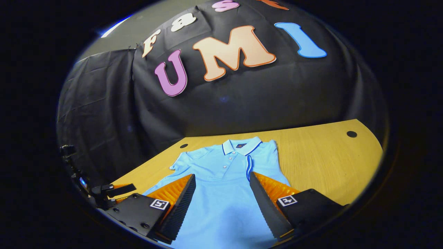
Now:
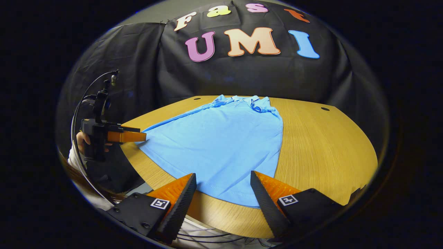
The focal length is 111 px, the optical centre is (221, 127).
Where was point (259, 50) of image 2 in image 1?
[245, 62]
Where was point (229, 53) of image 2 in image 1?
[206, 77]
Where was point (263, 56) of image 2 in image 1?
[253, 70]
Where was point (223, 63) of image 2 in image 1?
[202, 94]
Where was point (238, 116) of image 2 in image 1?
[228, 206]
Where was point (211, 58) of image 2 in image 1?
[186, 89]
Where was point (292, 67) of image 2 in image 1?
[298, 77]
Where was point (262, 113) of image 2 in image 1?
hidden
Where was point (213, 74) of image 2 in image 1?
[195, 110]
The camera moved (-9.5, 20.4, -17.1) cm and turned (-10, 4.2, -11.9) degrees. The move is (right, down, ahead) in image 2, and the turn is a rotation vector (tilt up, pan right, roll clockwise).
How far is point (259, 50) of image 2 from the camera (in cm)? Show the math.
Match in image 1: (245, 62)
Lens distortion: too large to triangulate
Estimated depth ~ 52.6 cm
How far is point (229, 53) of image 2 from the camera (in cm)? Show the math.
Match in image 1: (206, 77)
Lens distortion: too large to triangulate
Estimated depth ~ 60.7 cm
